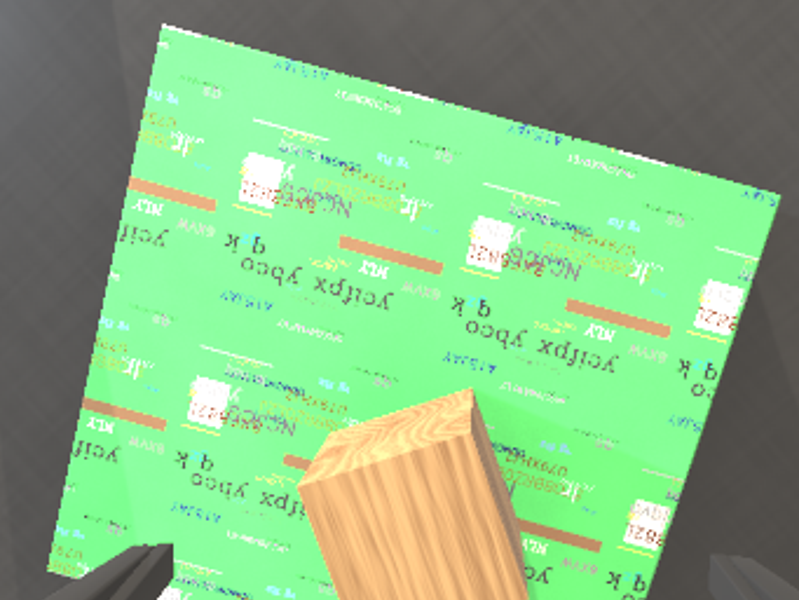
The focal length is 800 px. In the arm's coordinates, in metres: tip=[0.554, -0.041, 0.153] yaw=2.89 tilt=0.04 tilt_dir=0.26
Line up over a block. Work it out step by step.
Block: at (415, 521)
Going straight down, the gripper lands at: (458, 383)
Error right in the image ~ -0.009 m
Error up in the image ~ -0.025 m
Image right, in the arm's axes = (cos(yaw), sin(yaw)) = (cos(2.89), sin(2.89)) = (-0.969, 0.249)
Image up, in the arm's axes = (-sin(yaw), cos(yaw)) = (-0.249, -0.969)
Move = error right * image right + error up * image up = -0.009 * (-0.969, 0.249) + (-0.025) * (-0.249, -0.969) = (0.015, 0.022) m
Goal = tip + move = (0.554, -0.041) + (0.015, 0.022) = (0.569, -0.019) m
Length of the move = sqrt(0.015**2 + 0.022**2) = 0.027 m
Lined up already (within 0.02 m)? 0.027 >= 0.02, so no
